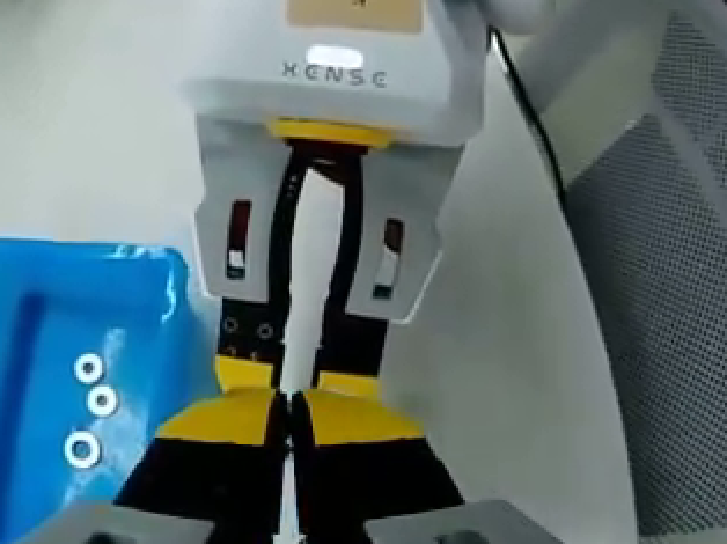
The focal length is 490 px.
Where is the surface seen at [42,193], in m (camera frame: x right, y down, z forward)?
(-0.212, -0.045, 0.273)

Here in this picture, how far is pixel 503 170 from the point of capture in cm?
31.6

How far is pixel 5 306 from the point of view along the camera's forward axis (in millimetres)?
216

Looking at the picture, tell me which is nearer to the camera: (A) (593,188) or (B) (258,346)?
(B) (258,346)

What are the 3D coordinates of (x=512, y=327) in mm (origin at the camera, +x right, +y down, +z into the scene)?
(83, 33, 264)

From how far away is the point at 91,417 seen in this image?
0.21m

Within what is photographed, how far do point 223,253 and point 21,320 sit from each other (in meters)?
0.16

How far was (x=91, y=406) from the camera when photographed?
215mm

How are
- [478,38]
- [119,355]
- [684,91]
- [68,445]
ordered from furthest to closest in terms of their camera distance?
[684,91]
[119,355]
[68,445]
[478,38]

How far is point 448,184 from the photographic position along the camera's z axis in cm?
15.6

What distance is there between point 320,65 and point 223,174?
3.15 inches

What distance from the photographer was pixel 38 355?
0.22 m

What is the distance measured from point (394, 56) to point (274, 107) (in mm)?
25

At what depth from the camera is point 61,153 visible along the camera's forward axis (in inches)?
11.39

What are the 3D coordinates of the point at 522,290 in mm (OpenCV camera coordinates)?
(92, 13, 276)

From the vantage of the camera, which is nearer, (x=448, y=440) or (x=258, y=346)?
(x=258, y=346)

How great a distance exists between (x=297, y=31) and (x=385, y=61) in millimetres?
17

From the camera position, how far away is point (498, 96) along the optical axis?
0.35 metres

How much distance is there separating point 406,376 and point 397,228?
0.362ft

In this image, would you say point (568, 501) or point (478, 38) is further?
point (568, 501)

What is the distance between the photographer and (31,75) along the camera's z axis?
0.33m

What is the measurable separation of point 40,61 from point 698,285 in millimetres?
535

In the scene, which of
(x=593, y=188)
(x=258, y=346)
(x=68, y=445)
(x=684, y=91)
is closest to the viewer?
(x=258, y=346)
